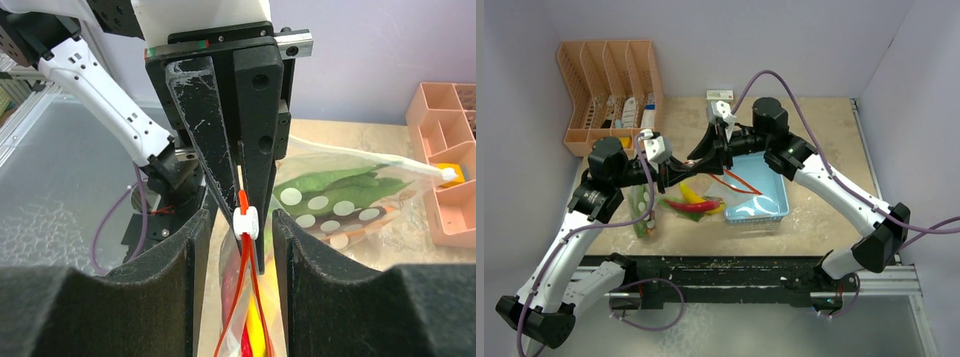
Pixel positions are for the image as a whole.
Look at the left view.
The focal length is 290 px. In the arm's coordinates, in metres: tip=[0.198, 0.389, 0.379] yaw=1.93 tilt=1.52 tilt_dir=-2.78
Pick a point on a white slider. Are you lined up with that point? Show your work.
White slider: at (247, 221)
Spot straight below the gripper: (240, 213)
Offset right in the image: about 0.003 m
Offset up in the image: about -0.006 m
Image right, in the arm's axes = (cos(yaw), sin(yaw)) = (cos(1.93), sin(1.93)) = (-0.352, 0.936)
Image up, in the arm's axes = (-sin(yaw), cos(yaw)) = (-0.936, -0.352)
Move = offset right * image right + offset up * image up = 0.003 * (-0.352, 0.936) + (-0.006) * (-0.936, -0.352) = (0.005, 0.005) m
New position = tip + move = (0.198, 0.389) + (0.005, 0.005) = (0.203, 0.394) m
Distance to move = sqrt(0.005^2 + 0.005^2) = 0.007 m
Lined up (within 0.02 m)? 0.007 < 0.02, so yes
